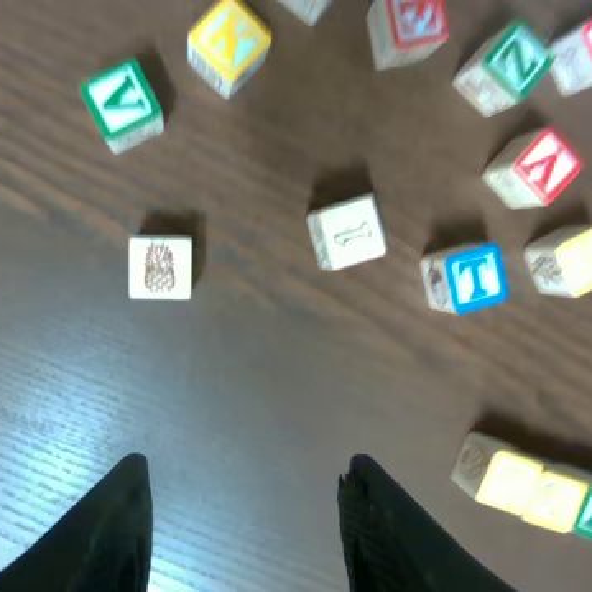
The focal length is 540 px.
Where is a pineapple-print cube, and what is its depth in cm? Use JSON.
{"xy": [160, 254], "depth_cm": 25.9}
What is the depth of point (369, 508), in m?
0.08
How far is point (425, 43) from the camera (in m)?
0.27
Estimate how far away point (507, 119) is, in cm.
30.2
